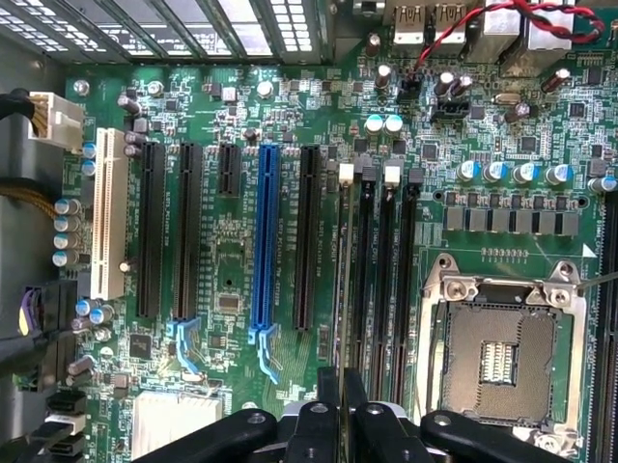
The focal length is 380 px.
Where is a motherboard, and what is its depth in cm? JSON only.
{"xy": [232, 280], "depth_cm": 19.7}
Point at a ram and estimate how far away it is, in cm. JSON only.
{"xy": [340, 289], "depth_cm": 19.0}
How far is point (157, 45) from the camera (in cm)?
18.1
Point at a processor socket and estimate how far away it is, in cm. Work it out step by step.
Position in the image: (497, 357)
Endpoints: (418, 338), (585, 349)
Apparent span = √((585 - 418)² + (349 - 338)²) = 167 px
True span ≈ 7.8 cm
Depth = focal length × true span / apparent span = 380 × 7.8 / 167 = 17.7 cm
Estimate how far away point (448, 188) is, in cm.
18.5
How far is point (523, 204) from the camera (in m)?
0.181
